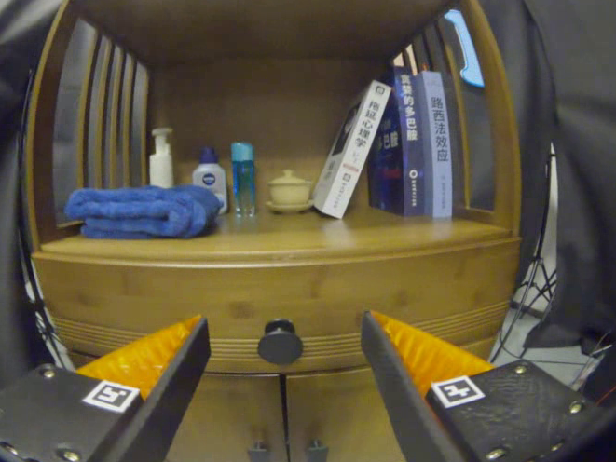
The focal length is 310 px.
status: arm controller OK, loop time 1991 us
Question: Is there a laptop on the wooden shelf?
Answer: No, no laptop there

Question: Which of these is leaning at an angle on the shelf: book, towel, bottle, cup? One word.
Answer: Book

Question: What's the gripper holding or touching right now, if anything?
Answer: The gripper isn't holding anything; its jaws are open and empty.

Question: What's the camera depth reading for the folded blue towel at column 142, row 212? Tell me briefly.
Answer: Depth: 29cm.

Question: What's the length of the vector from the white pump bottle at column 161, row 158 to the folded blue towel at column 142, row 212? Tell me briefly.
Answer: Looks like 25cm.

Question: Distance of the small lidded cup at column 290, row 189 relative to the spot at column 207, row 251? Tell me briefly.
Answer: roughly 25cm

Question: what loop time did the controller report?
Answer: 1991 us

